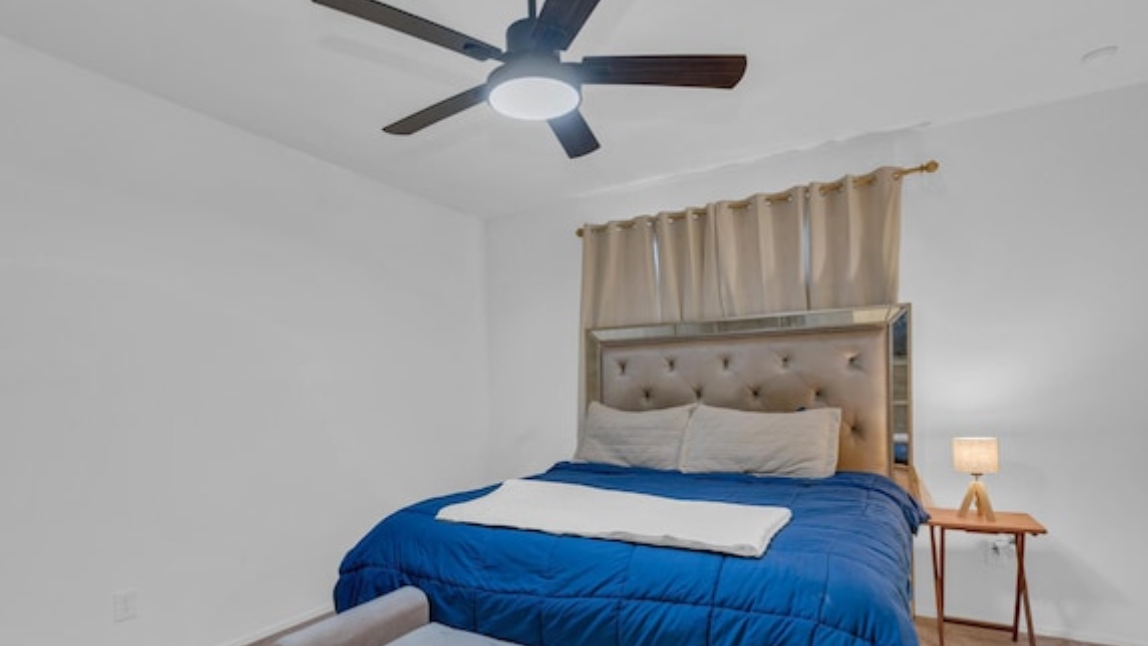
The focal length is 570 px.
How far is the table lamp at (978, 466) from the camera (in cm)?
248.8
